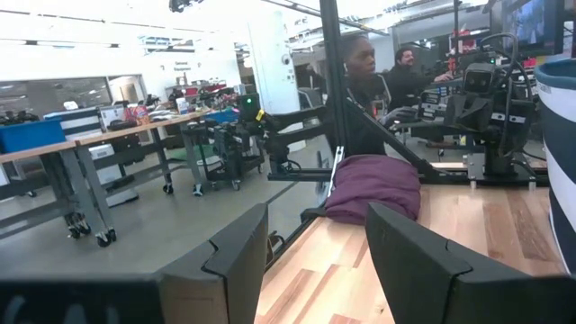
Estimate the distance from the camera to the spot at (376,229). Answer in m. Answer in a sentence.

The picture puts the spot at (376,229) at a depth of 0.09 meters.

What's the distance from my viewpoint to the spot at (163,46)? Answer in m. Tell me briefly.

The spot at (163,46) sits 4.77 meters from the camera.

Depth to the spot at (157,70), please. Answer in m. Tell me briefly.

The depth at the spot at (157,70) is 4.77 meters.

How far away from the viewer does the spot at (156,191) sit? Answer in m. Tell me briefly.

The spot at (156,191) is at a depth of 4.01 meters.

